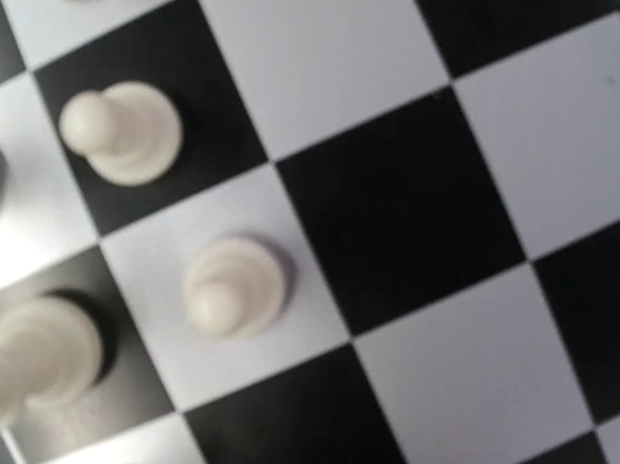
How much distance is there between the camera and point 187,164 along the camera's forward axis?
4.24 inches

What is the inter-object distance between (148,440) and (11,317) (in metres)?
0.031

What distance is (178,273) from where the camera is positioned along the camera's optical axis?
10.9 centimetres

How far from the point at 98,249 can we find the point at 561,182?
0.252ft

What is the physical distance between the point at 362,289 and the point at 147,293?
3.5cm

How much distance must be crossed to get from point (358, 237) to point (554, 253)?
0.106ft

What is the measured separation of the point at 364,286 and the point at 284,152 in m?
0.025

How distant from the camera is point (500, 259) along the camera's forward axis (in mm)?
106

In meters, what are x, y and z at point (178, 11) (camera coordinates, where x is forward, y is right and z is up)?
(0.106, -0.022, 0.036)

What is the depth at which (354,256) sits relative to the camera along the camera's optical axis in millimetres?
107

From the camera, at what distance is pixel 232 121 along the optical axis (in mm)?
107

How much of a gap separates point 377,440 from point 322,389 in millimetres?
13

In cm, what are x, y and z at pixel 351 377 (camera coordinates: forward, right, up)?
(10.9, 0.7, -2.4)

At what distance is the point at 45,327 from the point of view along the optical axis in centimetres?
10.2

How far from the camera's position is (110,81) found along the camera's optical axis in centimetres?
10.7

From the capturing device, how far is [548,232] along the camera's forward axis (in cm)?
10.5

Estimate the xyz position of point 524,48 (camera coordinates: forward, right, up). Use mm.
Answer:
(104, 35, 30)

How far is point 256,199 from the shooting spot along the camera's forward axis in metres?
0.107
